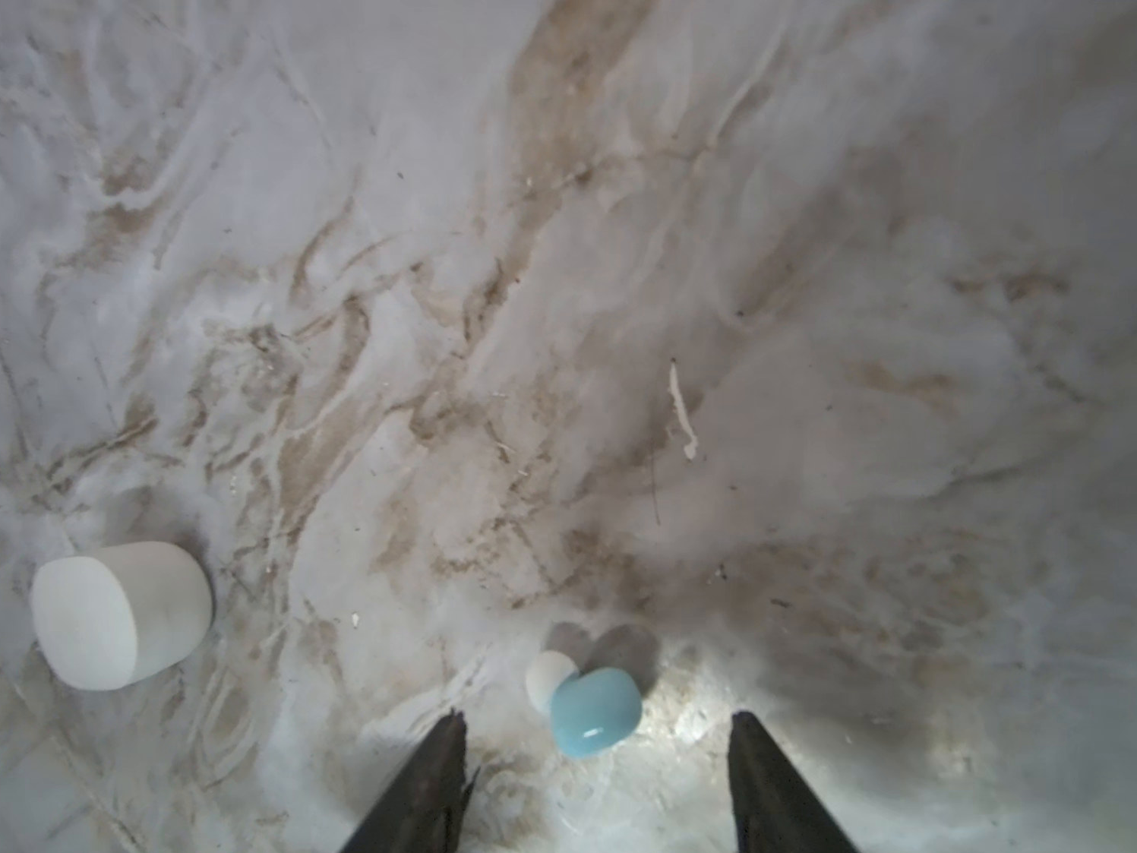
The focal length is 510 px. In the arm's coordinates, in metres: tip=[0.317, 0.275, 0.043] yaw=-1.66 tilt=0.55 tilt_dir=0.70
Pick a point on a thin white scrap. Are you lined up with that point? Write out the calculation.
Thin white scrap: pixel (681, 412)
Where the gripper would land: (623, 708)
Gap right in the picture ≈ 0.009 m
Gap up in the picture ≈ 0.058 m
Picture right, in the arm's axes = (cos(yaw), sin(yaw)) = (cos(-1.66), sin(-1.66)) = (-0.089, -0.996)
Picture up, in the arm's axes = (-sin(yaw), cos(yaw)) = (0.996, -0.089)
Move = gap right · picture right + gap up · picture up = 0.009 · (-0.089, -0.996) + 0.058 · (0.996, -0.089) = (0.057, -0.014) m
New position = tip + move = (0.317, 0.275) + (0.057, -0.014) = (0.374, 0.261) m
Length of the move = √(0.057² + (-0.014)²) = 0.059 m
Lined up (within 0.02 m)? 0.059 ≥ 0.02, so no
